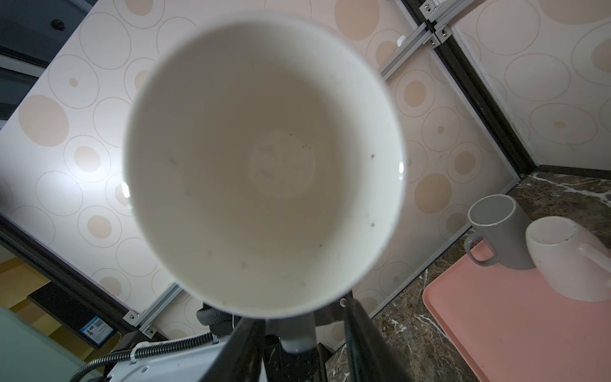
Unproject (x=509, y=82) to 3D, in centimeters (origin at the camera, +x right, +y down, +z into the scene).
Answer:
(44.3, -21.6, 46.2)

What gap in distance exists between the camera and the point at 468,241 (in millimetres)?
424

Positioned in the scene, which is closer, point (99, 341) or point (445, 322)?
point (445, 322)

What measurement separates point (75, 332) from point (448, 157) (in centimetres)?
112.0

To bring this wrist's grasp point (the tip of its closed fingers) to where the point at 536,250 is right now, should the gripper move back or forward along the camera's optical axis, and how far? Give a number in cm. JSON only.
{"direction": "forward", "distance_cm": 22.8}

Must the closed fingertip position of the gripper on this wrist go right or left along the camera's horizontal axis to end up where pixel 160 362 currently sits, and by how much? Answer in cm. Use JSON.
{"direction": "left", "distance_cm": 16.9}

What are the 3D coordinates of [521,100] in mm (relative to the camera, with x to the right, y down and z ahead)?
(474, -182, 468)

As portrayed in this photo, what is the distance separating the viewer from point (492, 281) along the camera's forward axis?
419mm

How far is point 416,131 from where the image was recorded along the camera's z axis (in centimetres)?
54.9

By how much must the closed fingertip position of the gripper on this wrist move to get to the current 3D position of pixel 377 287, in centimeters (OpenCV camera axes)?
(21.2, 21.7, 52.7)

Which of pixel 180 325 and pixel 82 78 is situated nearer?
pixel 82 78

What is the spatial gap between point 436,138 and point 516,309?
369 mm

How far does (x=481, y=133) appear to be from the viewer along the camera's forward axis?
0.56 metres

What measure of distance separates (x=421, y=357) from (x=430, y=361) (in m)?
0.02

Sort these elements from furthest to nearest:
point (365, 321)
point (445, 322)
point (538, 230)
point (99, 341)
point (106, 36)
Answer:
point (99, 341), point (106, 36), point (445, 322), point (538, 230), point (365, 321)

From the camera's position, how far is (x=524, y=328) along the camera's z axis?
341 millimetres

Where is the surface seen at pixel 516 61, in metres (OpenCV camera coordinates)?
(0.420, -0.236, 0.423)

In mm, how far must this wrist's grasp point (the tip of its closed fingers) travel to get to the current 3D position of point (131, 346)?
308

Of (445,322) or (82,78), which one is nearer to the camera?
(445,322)

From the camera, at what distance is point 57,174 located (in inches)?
19.93

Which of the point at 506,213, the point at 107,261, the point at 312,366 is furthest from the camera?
the point at 107,261

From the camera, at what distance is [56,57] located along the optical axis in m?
0.46

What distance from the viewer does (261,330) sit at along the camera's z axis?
8.8cm

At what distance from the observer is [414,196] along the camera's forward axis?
0.58 metres

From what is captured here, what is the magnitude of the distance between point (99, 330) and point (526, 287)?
3.414ft

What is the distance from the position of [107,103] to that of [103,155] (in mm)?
112

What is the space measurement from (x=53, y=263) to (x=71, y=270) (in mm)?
39
